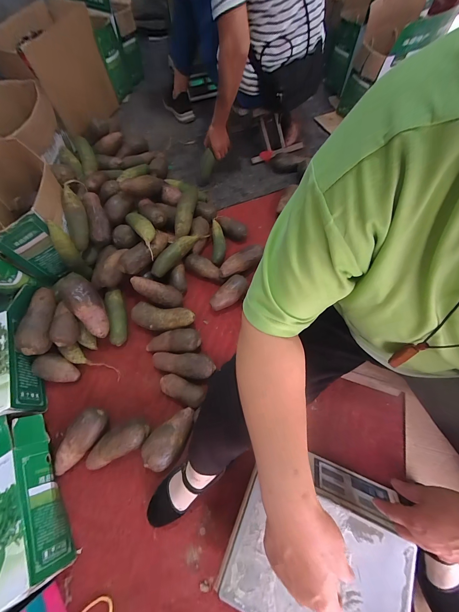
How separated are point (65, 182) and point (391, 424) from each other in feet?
3.92

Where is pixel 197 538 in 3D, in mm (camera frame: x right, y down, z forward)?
(-76, 554, 606)

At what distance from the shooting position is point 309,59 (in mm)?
860

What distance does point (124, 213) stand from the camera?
89.0 centimetres

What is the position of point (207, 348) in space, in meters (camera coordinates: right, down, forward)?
(-0.069, 0.130, 0.787)

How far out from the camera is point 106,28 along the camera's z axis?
1082 millimetres

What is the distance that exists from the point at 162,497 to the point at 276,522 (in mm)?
494

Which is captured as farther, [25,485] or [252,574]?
[25,485]

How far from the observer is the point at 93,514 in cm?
62.2

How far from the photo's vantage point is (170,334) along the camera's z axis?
0.74m

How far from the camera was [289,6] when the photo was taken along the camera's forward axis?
27.91 inches

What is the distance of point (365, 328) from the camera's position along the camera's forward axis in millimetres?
306

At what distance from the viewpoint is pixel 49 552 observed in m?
0.53

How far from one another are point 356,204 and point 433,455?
783mm

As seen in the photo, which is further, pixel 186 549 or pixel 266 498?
pixel 186 549

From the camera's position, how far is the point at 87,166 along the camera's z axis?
0.98m

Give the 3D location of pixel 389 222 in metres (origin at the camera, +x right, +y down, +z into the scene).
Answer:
(0.120, -0.062, 0.190)

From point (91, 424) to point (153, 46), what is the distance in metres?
1.92

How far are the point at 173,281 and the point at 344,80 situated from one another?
1.38 m

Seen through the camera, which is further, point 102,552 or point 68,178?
point 68,178

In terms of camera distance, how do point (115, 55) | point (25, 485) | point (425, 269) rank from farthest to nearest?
point (115, 55), point (25, 485), point (425, 269)

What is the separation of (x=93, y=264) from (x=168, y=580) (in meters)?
0.89

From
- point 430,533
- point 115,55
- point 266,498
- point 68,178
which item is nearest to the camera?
point 266,498
